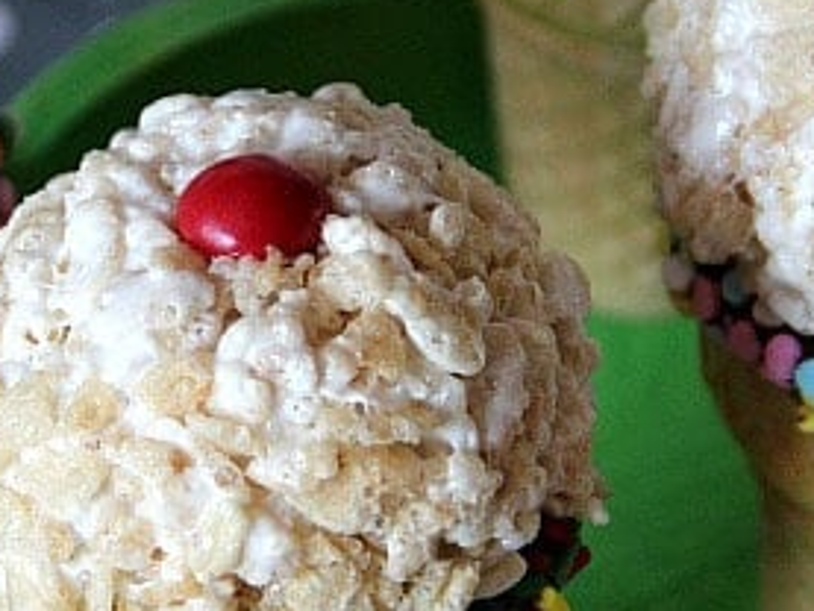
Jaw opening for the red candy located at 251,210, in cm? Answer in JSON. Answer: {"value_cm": 1.6}
